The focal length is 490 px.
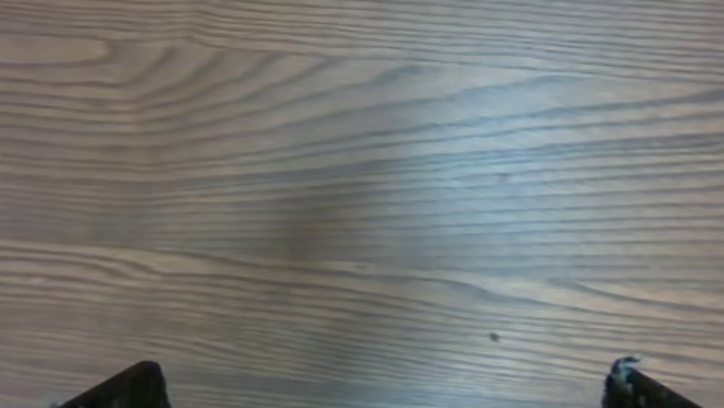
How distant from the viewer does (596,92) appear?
279mm

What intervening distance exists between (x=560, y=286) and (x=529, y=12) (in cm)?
16.2

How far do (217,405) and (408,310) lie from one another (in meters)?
0.130

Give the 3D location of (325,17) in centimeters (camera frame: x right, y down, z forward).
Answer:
(-2.1, -10.9, 29.0)

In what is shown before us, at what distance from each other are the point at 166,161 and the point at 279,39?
9.9 cm

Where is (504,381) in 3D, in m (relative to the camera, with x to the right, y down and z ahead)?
(0.086, 0.107, 0.286)

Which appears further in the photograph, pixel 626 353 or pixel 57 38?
pixel 57 38

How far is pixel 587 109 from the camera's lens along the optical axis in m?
0.280

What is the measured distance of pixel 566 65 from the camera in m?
0.281

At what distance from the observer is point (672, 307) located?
0.278 m

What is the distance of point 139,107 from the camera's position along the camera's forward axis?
11.77 inches

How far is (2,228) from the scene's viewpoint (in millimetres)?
306

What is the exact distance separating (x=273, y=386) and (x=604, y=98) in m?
0.261

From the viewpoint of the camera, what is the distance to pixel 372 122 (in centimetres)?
28.9

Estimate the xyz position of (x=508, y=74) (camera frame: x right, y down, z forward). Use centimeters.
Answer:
(8.6, -7.6, 28.3)

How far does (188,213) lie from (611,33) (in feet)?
0.888

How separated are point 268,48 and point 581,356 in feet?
0.854

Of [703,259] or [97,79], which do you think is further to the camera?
[97,79]

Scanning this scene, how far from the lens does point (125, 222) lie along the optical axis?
11.84 inches

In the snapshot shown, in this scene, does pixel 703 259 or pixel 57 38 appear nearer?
pixel 703 259

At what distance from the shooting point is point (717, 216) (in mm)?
275
